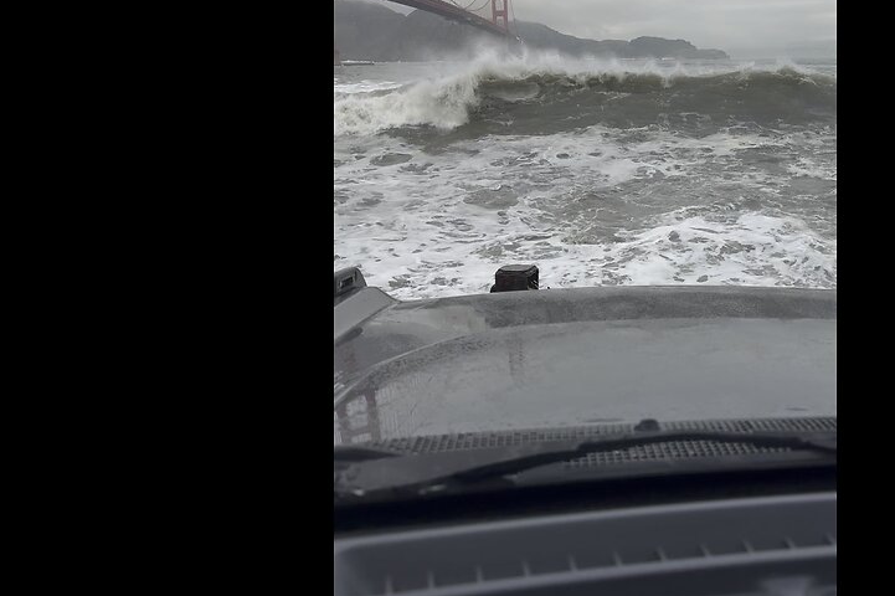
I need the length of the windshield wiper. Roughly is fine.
Around 0.5 m.

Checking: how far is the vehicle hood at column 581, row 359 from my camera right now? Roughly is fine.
Around 1.5 m.

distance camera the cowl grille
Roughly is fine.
Around 1.2 m.

